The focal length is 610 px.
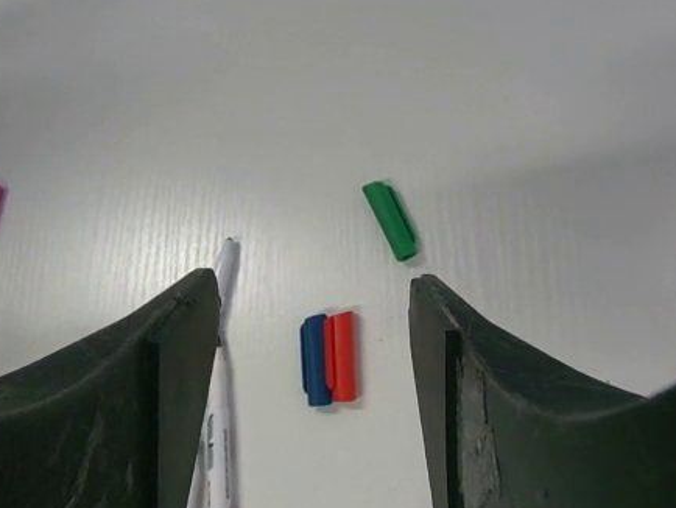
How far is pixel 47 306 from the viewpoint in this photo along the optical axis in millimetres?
339

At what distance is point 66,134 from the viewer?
1.210ft

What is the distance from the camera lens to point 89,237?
34.5 centimetres

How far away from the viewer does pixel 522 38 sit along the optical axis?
12.38 inches

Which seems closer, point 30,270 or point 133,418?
point 133,418

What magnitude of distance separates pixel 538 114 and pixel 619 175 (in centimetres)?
4.9

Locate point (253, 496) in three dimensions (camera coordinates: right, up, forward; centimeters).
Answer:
(-3.9, -11.0, 28.7)

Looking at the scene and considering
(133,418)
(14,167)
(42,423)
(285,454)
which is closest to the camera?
(42,423)

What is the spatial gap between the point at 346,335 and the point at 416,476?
68 mm

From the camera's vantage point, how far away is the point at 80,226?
34.9cm

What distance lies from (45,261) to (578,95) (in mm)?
302

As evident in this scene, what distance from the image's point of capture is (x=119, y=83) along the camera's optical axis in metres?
0.37

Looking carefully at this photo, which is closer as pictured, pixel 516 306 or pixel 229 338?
pixel 516 306

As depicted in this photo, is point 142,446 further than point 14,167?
No

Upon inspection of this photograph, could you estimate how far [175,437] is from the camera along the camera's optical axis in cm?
10.5

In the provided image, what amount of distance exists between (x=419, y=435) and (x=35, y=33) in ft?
1.16

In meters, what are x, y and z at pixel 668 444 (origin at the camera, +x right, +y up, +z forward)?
(0.019, -0.011, 0.036)

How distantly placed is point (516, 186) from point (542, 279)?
0.155ft

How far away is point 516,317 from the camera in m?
0.28

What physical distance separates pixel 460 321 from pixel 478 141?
215 mm

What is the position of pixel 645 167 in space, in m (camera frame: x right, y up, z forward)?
(0.144, 0.040, 0.283)

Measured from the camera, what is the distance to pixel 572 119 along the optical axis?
0.30 m

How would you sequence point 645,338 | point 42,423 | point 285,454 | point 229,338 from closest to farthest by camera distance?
1. point 42,423
2. point 645,338
3. point 285,454
4. point 229,338
